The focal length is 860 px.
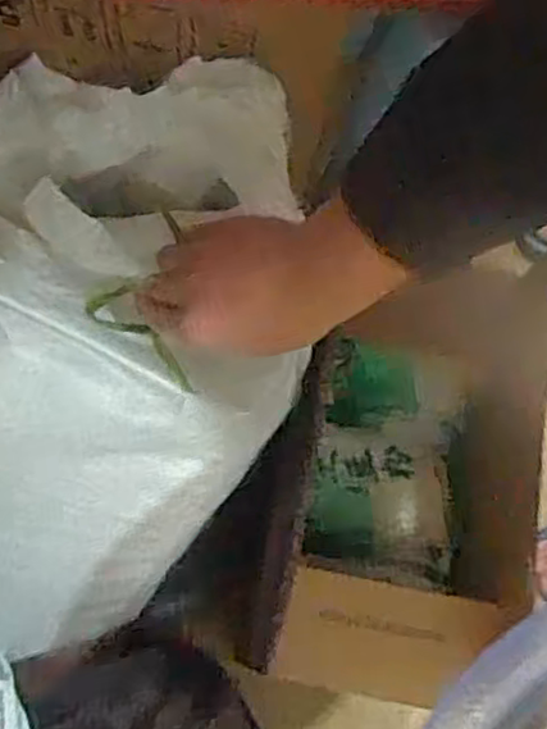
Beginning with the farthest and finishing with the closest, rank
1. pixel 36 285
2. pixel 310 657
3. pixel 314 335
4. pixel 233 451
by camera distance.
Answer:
pixel 310 657 → pixel 233 451 → pixel 36 285 → pixel 314 335

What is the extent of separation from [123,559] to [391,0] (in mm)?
426

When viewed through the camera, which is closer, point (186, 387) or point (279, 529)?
point (186, 387)

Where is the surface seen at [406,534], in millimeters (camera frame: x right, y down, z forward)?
(125, 160, 822)

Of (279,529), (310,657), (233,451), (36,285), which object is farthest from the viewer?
(279,529)

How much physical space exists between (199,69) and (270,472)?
15.83 inches

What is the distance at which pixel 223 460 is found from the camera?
2.065 feet

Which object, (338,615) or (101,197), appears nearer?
(101,197)

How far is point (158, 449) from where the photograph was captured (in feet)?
1.97

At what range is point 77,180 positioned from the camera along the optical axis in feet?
2.04

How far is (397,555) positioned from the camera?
2.676 feet

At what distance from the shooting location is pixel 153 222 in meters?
0.64

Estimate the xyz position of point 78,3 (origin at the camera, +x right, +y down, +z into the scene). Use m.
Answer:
(-0.124, -0.229, 0.539)

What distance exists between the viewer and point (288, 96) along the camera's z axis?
0.57 meters

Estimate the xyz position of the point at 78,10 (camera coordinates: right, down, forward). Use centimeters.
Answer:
(-12.5, -22.7, 54.6)

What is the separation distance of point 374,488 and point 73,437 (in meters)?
0.34

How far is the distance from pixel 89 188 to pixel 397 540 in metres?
0.43

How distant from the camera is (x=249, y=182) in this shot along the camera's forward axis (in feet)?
2.01

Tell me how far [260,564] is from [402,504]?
0.15 m

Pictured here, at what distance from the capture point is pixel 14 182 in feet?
2.02

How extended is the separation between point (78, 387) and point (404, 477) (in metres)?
0.38

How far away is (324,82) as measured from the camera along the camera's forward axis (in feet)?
1.84

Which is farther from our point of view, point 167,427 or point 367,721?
point 367,721
